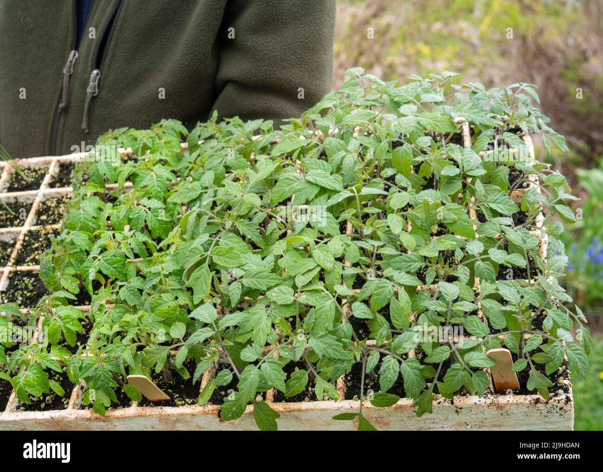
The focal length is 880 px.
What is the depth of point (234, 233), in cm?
63.9
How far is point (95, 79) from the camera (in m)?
0.896
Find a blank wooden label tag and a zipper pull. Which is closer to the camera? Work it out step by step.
Blank wooden label tag: pixel (148, 387), depth ≈ 60.0 cm
Zipper pull: pixel (90, 95), depth ≈ 89.9 cm
Comparison: 60.0 < 89.9
Closer: blank wooden label tag
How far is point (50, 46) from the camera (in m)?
0.931
